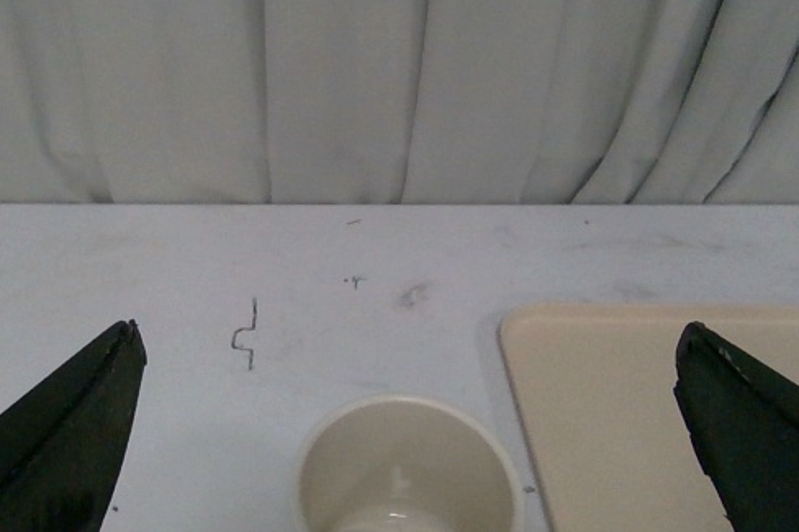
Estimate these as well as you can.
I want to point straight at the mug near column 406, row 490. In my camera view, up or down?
Down.
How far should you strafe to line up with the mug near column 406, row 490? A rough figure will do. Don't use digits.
Right: twenty-eight millimetres.
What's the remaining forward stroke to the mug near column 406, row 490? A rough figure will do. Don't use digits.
One hundred thirty-six millimetres.
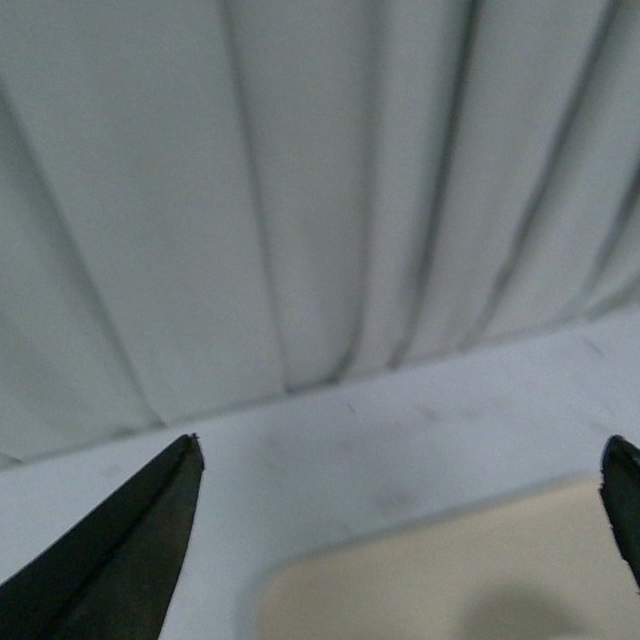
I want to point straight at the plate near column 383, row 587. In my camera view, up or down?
Down.
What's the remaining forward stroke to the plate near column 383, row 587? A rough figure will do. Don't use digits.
One hundred thirty-one millimetres.
